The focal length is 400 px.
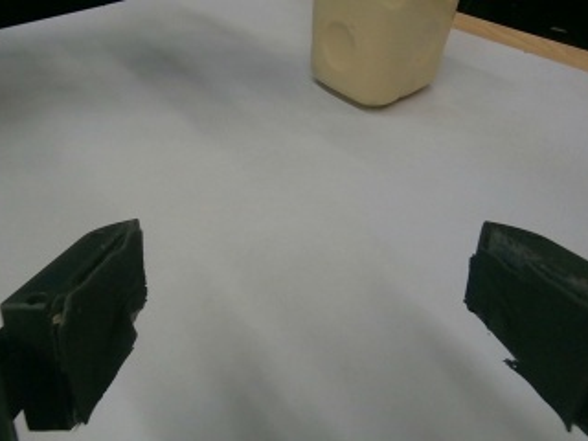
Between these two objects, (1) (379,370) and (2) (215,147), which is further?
(2) (215,147)

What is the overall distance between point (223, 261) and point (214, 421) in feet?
0.256

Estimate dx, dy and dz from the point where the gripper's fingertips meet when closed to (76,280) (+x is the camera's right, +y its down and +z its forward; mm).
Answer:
(-38, 4, -48)

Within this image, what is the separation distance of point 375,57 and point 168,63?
0.649ft

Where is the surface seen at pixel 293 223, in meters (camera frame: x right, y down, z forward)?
(-0.001, 0.002, 0.225)

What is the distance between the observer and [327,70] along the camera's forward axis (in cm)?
31.1

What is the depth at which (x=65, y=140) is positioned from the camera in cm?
27.9

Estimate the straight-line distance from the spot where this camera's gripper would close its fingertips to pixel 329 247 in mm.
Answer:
102

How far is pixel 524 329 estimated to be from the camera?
78 millimetres

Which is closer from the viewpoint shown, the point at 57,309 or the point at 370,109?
the point at 57,309

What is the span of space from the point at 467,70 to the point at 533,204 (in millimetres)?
169

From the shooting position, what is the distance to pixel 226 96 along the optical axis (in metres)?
0.322

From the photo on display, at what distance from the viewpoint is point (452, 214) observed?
23.3 cm

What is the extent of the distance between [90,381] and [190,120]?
10.11 inches

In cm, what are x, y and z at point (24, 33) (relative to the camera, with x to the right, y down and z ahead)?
(-29.6, -20.6, 41.6)

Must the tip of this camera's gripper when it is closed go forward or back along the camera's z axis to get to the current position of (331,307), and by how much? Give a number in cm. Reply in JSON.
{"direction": "forward", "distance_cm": 7.5}

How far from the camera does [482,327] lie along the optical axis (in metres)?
0.183

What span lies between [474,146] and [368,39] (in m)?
0.102

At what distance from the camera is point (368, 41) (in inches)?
10.60

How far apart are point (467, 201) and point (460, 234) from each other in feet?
0.095

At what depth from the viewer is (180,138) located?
0.922 feet

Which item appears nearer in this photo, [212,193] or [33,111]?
[212,193]

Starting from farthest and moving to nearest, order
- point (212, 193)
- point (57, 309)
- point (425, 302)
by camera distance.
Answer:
point (212, 193) > point (425, 302) > point (57, 309)

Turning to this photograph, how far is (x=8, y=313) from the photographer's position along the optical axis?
0.058m

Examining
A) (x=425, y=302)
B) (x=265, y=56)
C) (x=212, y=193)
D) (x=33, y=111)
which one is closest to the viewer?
(x=425, y=302)

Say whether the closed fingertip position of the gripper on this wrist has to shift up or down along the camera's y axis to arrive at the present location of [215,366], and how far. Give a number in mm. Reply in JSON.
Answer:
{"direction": "down", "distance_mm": 55}

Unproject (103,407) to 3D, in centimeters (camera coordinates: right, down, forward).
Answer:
(-7.6, 7.4, 15.3)
